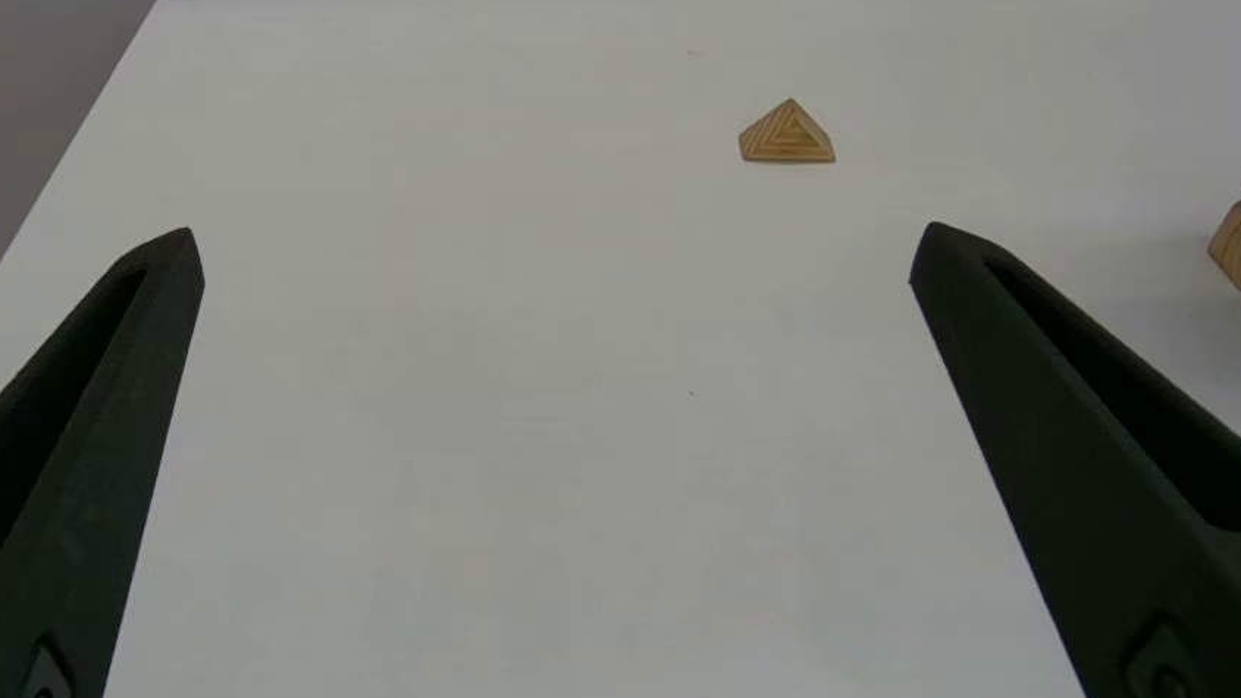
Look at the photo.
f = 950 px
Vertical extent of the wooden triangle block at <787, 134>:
17 millimeters
